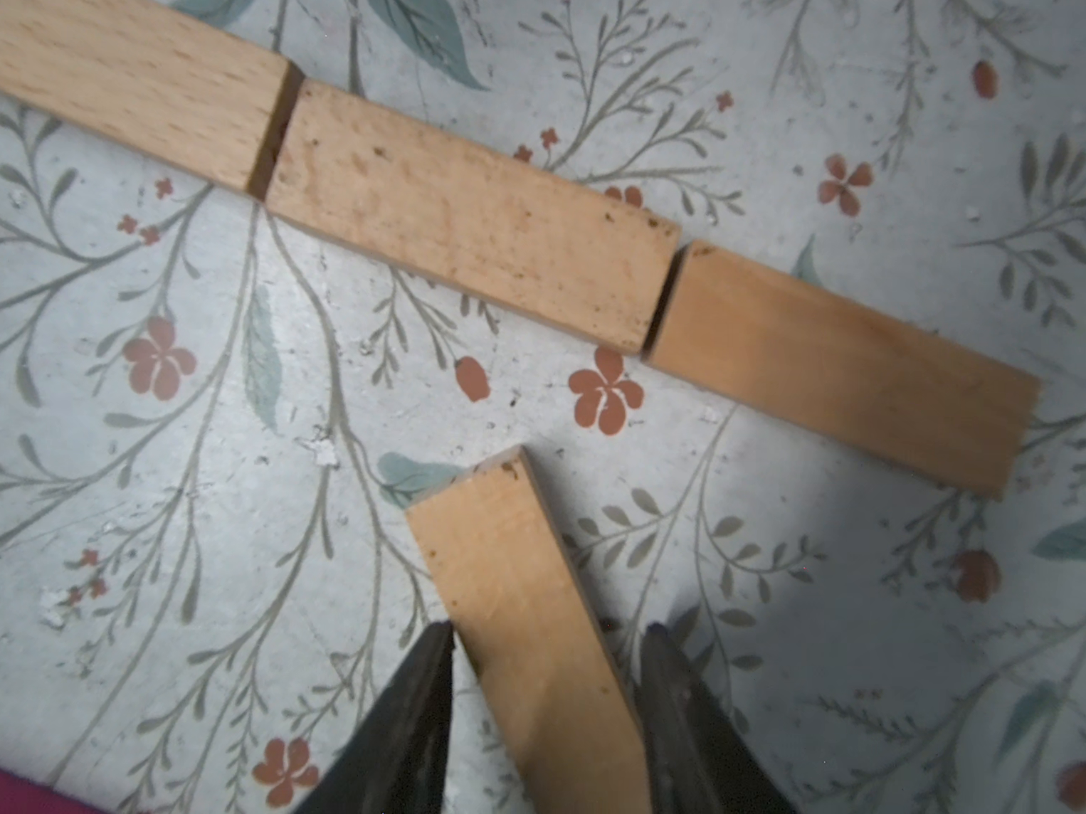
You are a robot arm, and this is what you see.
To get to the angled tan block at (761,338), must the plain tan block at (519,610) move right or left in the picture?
Right
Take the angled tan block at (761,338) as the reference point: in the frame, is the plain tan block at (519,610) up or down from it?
Down
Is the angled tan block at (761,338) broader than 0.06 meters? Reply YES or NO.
NO
